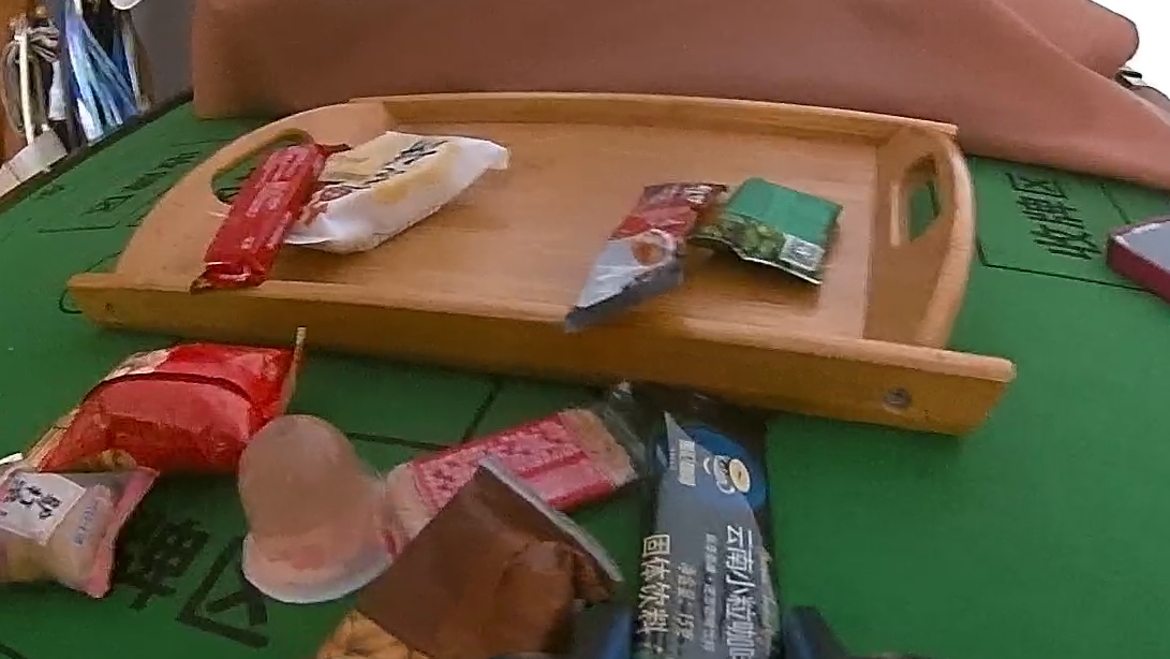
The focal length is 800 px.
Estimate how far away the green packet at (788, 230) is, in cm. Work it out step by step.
Physical size ≈ 4.2 cm
Endpoints: (721, 207), (828, 244)
Size in pixels = √((828 - 721)² + (244 - 207)²) = 113 px
Depth = focal length · physical size / size in pixels = 800 · 4.2 / 113 = 29.7 cm
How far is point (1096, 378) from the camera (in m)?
0.263
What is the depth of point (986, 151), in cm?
44.0
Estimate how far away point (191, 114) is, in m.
0.612
